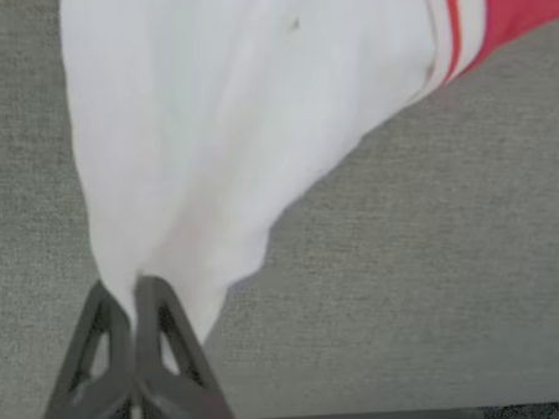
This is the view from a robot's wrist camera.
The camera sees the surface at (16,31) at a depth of 6.1 inches.
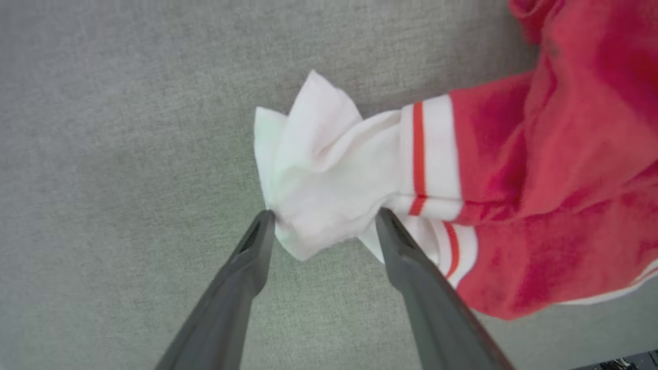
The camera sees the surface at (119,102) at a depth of 4.8 inches.
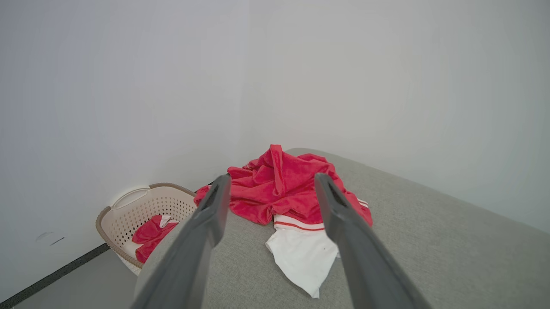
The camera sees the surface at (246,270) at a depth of 10.1 inches.
